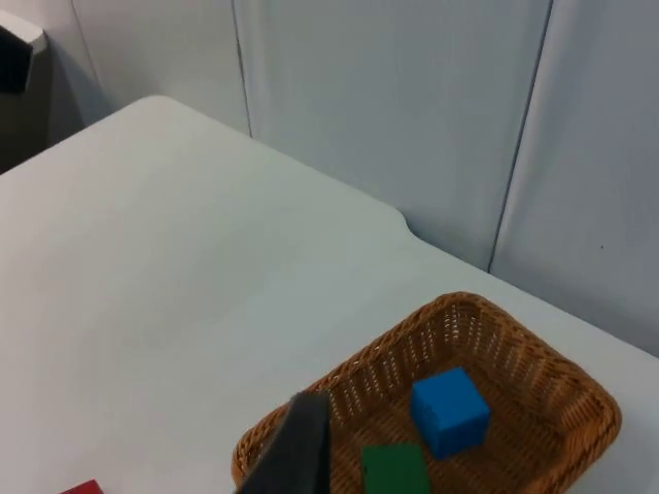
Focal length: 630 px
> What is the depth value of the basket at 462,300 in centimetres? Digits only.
61.8
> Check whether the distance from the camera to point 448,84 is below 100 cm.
yes
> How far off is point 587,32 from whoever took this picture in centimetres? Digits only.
53.0
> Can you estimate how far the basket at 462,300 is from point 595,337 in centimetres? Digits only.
16.1
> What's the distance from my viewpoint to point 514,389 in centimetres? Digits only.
60.4
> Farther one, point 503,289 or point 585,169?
point 503,289
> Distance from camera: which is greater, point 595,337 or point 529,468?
point 595,337
